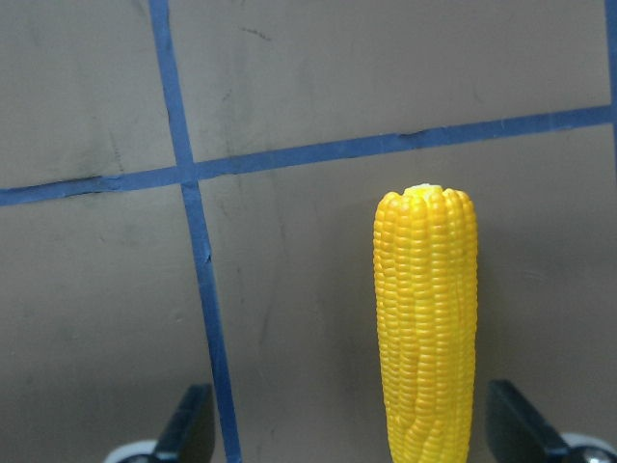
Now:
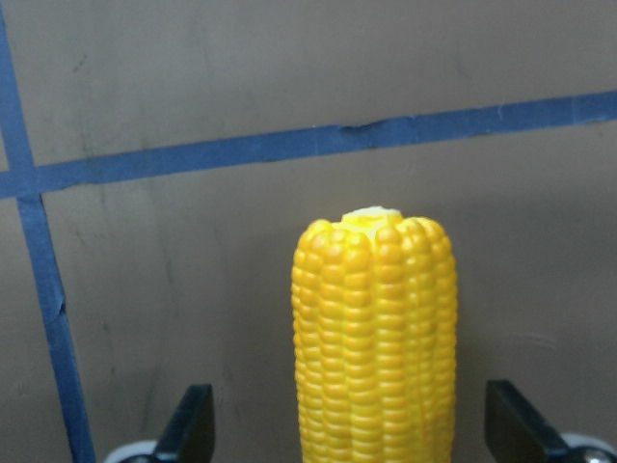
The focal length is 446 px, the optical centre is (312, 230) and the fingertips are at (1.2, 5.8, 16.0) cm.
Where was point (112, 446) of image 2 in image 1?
[240, 354]
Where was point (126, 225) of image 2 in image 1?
[255, 201]
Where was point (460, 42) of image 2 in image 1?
[476, 80]
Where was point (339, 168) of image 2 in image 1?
[397, 161]
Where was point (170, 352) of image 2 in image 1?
[281, 288]
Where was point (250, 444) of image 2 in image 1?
[335, 350]
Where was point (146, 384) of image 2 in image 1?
[264, 310]
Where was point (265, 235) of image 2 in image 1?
[348, 207]
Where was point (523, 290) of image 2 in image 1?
[519, 240]
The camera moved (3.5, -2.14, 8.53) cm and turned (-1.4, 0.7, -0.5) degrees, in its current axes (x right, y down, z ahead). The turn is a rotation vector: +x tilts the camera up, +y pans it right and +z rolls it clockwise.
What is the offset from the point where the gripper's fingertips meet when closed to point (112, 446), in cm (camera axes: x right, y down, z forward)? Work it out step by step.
Same point in image 1: (240, 354)
Lens distortion: small
Without the rotation = (240, 354) rotated by (1.4, -0.7, 0.5) degrees = (234, 342)
Shift in x = 234 - 112 = 122 px
Pixels from centre = 234 - 312 = -78 px
Depth = (focal length × move right - pixels from centre × move ahead) / shift = (446 × 3.5 - (-78) × 8.53) / 122 = (1561 - (-665.34)) / 122 = 2226.34 / 122 = 18.2 cm
Right of the camera = (x - centre x) × depth / focal length = (112 - 312) × 18.2 / 446 = -8.2 cm
Down from the camera = (y - centre y) × depth / focal length = (446 - 230) × 18.2 / 446 = 8.8 cm
Offset = (right, down, depth) - fingertips = (-8.2, 8.8, 18.2) - (1.2, 5.8, 16.0) = (-9.4, 3.0, 2.2) cm
Between the fingers? no
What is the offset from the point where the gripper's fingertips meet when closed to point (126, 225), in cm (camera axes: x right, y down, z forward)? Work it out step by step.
Same point in image 1: (255, 201)
Lens distortion: small
Without the rotation = (255, 201) rotated by (1.4, -0.7, 0.5) degrees = (250, 189)
Shift in x = 250 - 126 = 124 px
Pixels from centre = 250 - 312 = -62 px
Depth = (focal length × move right - pixels from centre × move ahead) / shift = (446 × 3.5 - (-62) × 8.53) / 124 = (1561 - (-528.86)) / 124 = 2089.86 / 124 = 16.9 cm
Right of the camera = (x - centre x) × depth / focal length = (126 - 312) × 16.9 / 446 = -7.0 cm
Down from the camera = (y - centre y) × depth / focal length = (225 - 230) × 16.9 / 446 = -0.2 cm
Offset = (right, down, depth) - fingertips = (-7.0, -0.2, 16.9) - (1.2, 5.8, 16.0) = (-8.2, -6.0, 0.9) cm
Between the fingers? no
